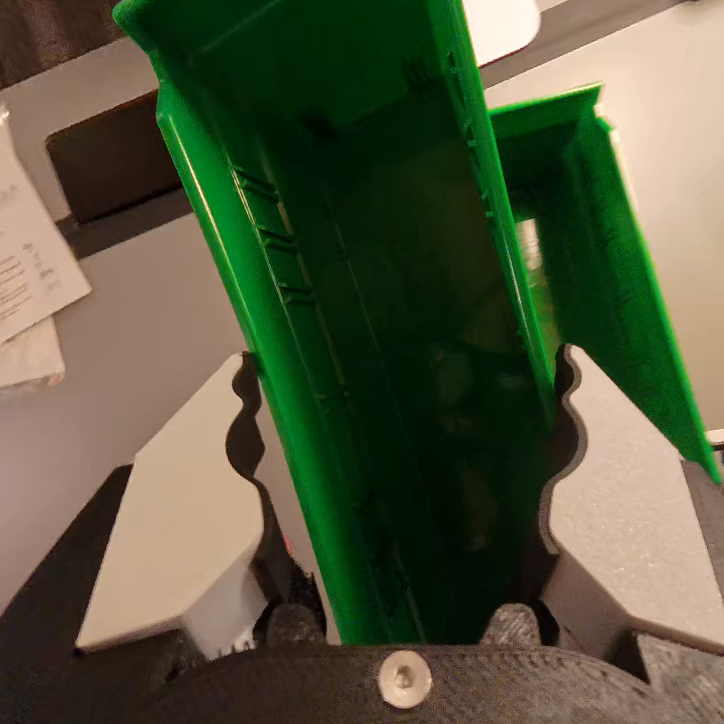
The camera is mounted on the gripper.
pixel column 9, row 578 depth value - 18.5 in.
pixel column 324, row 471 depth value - 6.4 in.
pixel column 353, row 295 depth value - 9.2 in.
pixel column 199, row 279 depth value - 18.2 in.
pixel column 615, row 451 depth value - 3.2 in.
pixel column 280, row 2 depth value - 6.4 in.
